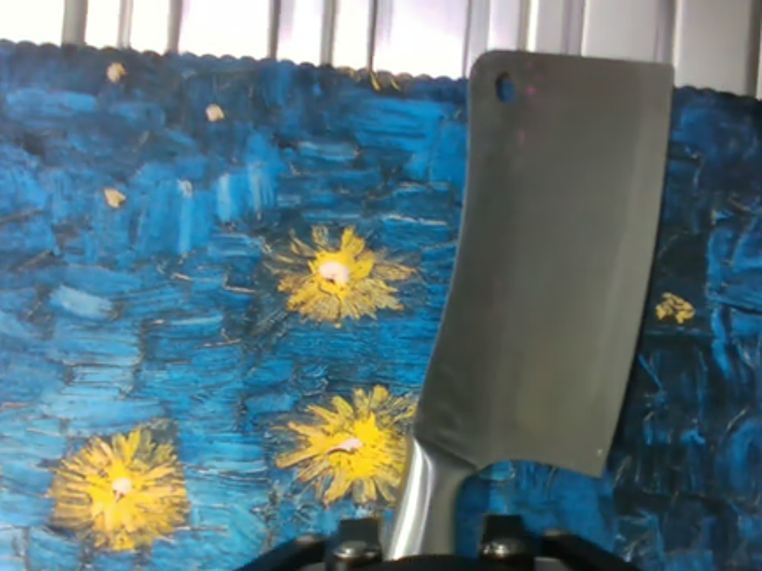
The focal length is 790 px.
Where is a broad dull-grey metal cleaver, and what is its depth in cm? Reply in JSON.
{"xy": [524, 387], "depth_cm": 32.4}
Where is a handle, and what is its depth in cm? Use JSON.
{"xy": [438, 471], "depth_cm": 31.2}
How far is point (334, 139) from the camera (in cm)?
32.3
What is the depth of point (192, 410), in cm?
31.6
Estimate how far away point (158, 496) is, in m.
0.316
